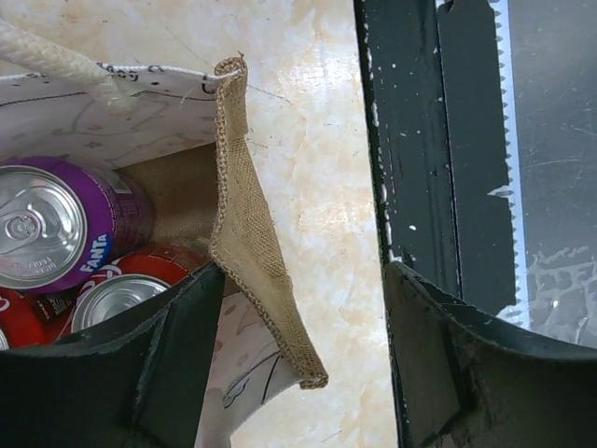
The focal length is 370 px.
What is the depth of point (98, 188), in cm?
17.5
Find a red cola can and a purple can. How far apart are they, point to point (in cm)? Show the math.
Red cola can: pixel (135, 277), depth: about 16.5 cm
Purple can: pixel (71, 218), depth: about 16.0 cm
Difference in the image plane: about 3.8 cm
Depth difference = 16.5 - 16.0 = 0.5 cm
Straight-line distance = sqrt(difference in the image plane^2 + depth difference^2) = sqrt(3.8^2 + 0.5^2) = 3.8 cm
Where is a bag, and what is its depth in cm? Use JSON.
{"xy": [135, 120], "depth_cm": 18.6}
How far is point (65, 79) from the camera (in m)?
0.117
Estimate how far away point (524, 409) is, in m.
0.057
